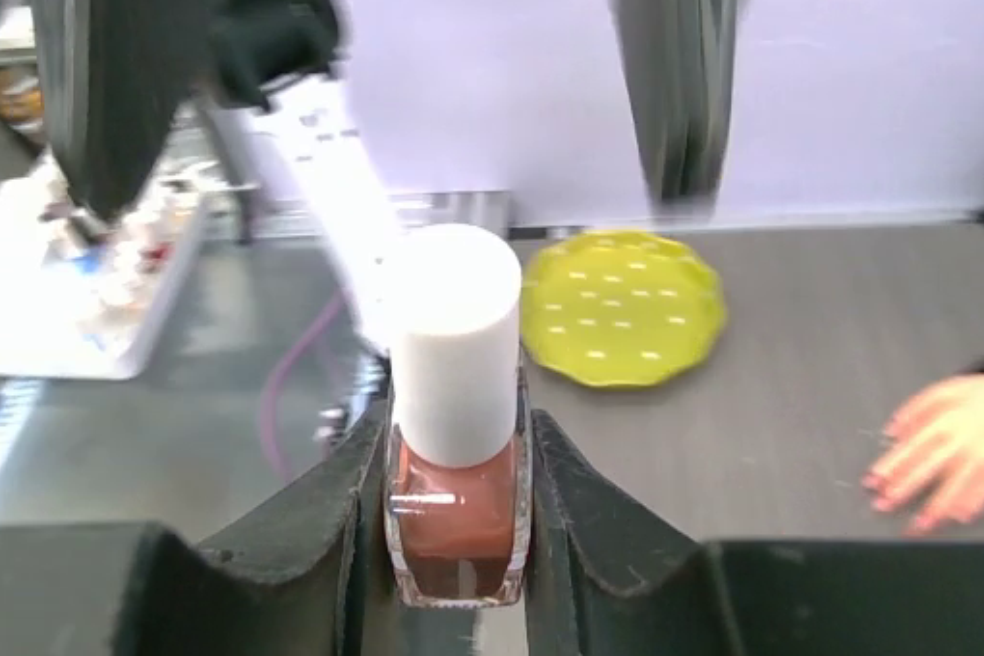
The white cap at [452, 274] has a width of 15 millimetres.
